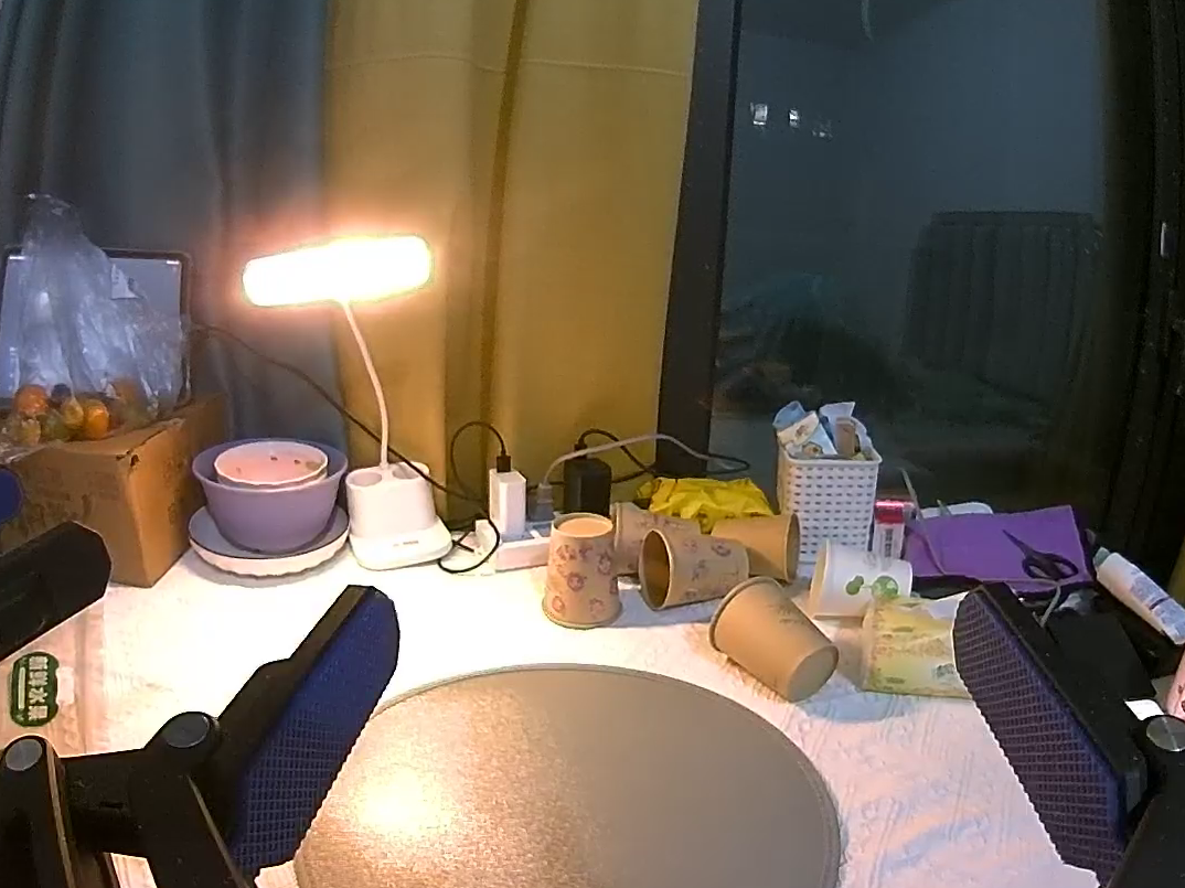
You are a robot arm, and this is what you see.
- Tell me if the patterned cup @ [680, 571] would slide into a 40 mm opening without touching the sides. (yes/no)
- no
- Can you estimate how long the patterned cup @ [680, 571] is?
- Best guess, 102 mm.
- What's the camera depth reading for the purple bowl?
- 555 mm or so.
